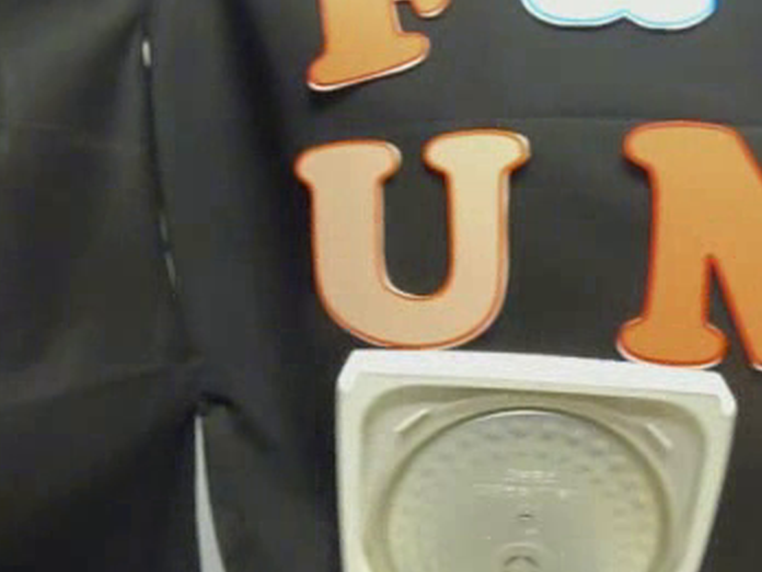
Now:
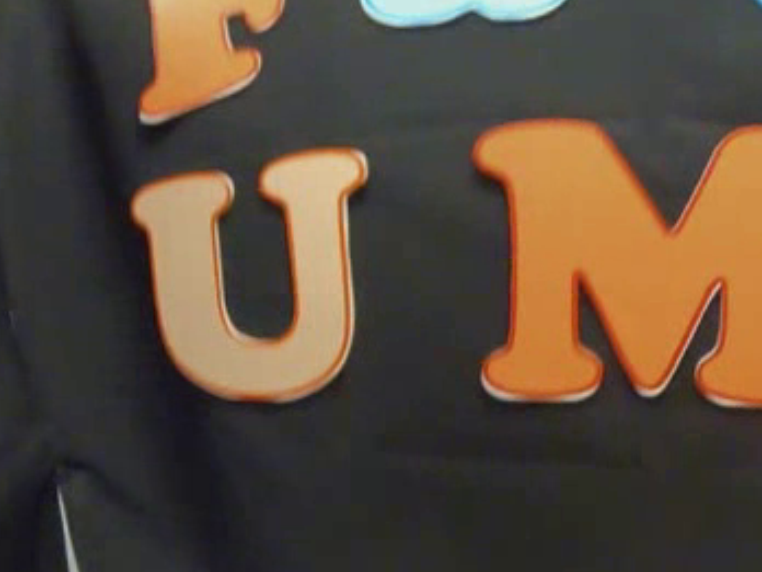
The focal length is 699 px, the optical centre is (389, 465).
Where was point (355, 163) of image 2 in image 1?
[517, 144]
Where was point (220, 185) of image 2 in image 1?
[385, 152]
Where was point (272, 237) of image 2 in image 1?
[434, 203]
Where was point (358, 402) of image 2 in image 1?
hidden
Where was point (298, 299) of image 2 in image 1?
[455, 260]
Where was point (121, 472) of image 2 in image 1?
[258, 409]
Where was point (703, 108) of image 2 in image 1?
out of view
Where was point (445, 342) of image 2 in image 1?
[586, 310]
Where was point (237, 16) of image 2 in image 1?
[405, 1]
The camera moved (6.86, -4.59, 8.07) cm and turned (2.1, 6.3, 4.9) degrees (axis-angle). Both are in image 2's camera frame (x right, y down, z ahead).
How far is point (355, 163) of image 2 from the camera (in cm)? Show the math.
Same point in image 1: (517, 144)
Lens distortion: too large to triangulate
Depth by eye ~ 67.6 cm
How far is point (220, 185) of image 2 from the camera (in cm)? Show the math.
Same point in image 1: (385, 152)
Lens distortion: too large to triangulate
Depth by eye ~ 75.1 cm
